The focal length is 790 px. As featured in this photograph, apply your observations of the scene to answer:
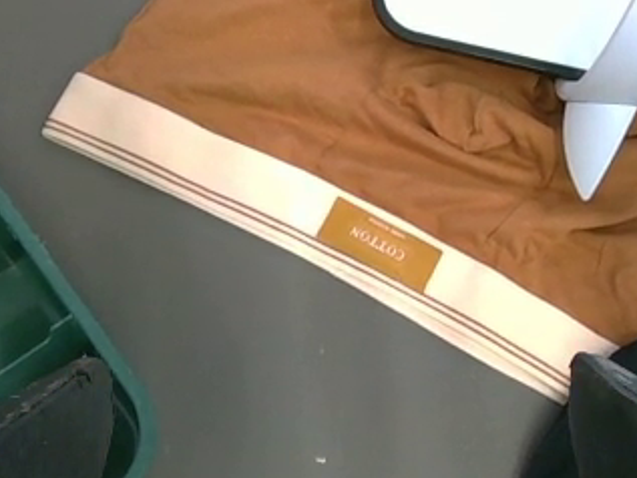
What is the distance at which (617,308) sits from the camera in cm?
37.7

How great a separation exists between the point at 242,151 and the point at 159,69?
59mm

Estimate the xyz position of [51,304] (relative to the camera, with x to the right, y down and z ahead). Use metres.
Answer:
(-0.120, 0.029, 0.353)

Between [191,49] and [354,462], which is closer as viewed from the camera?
[354,462]

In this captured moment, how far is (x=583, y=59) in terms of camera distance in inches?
14.87

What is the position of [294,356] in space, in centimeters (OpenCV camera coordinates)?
(-1.1, 5.4, 36.2)

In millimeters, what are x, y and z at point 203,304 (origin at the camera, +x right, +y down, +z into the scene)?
(-53, 31, 366)

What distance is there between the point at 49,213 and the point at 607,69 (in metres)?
0.257

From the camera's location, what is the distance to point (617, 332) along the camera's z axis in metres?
0.374

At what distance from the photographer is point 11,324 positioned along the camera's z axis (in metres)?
0.351

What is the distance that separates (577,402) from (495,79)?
0.283 m

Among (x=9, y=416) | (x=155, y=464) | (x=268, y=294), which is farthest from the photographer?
(x=268, y=294)

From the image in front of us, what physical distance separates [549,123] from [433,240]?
0.274 ft

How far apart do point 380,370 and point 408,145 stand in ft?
0.366

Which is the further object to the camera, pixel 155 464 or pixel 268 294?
pixel 268 294

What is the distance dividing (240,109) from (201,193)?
1.84 inches

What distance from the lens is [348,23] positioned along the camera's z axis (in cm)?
41.2

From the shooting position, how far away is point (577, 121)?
14.09 inches

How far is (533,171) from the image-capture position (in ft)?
1.274

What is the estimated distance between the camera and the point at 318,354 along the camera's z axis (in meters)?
0.363

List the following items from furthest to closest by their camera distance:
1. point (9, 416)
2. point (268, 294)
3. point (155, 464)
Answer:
1. point (268, 294)
2. point (155, 464)
3. point (9, 416)

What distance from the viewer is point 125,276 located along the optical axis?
0.367 m
